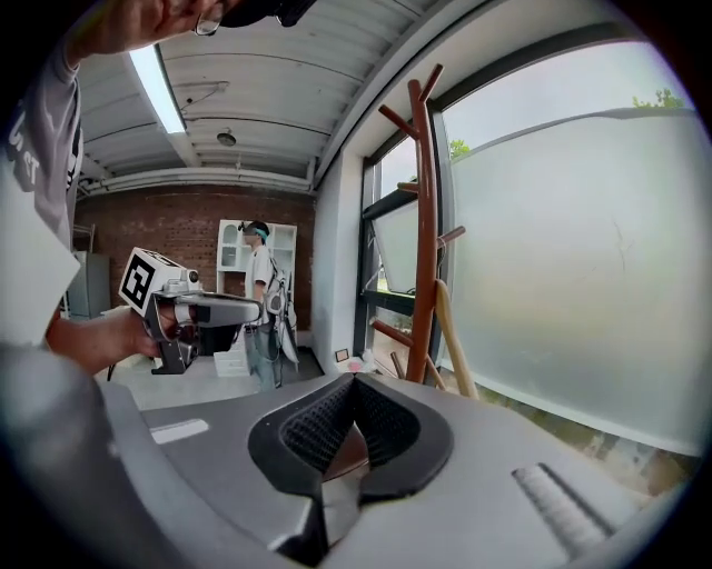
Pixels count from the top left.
[INFO] the point at (x=226, y=257) minus the point at (x=497, y=173) depth: 118 cm
[INFO] the point at (x=247, y=251) minus the point at (x=240, y=310) depth: 170 cm
[INFO] the point at (x=369, y=345) minus the point at (x=273, y=305) depth: 49 cm
[INFO] depth of the point at (x=221, y=391): 130 cm
[INFO] Euclidean distance the point at (x=273, y=305) to the point at (x=369, y=345): 105 cm
[INFO] the point at (x=226, y=257) ↔ the point at (x=247, y=251) distance: 28 cm
